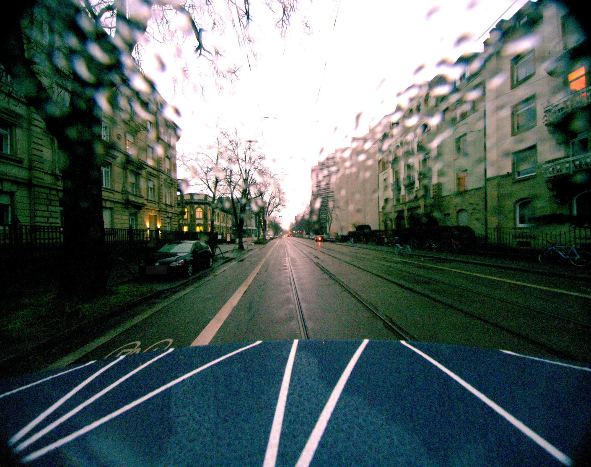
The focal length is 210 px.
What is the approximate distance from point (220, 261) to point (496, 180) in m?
22.0

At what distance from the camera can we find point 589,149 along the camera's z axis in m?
11.4

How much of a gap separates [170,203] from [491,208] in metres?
34.0

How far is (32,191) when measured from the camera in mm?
12063

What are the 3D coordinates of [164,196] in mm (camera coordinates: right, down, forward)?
(-16223, -4849, 25576)

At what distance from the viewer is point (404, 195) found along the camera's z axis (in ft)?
94.3

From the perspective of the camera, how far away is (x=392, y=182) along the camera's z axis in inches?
1262

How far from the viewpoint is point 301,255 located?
1655cm

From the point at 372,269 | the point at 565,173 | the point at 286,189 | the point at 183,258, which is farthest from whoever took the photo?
the point at 286,189

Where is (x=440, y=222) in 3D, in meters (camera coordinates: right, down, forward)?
(15.52, -1.41, 22.45)

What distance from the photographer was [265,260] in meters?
14.1

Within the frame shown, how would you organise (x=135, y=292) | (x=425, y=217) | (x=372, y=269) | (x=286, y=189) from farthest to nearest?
(x=286, y=189), (x=425, y=217), (x=372, y=269), (x=135, y=292)

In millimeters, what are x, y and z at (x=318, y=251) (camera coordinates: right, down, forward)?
(1998, 1453, 19081)

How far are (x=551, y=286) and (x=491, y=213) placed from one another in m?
14.0

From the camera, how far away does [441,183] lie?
2241 centimetres

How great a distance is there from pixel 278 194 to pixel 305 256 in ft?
136

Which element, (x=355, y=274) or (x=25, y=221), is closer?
(x=355, y=274)

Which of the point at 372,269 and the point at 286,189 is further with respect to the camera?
the point at 286,189

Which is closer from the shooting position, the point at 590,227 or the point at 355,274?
the point at 355,274

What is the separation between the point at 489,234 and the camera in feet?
56.5

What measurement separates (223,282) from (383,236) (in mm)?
22248

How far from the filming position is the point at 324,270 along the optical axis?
960 cm

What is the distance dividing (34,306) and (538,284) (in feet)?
44.6
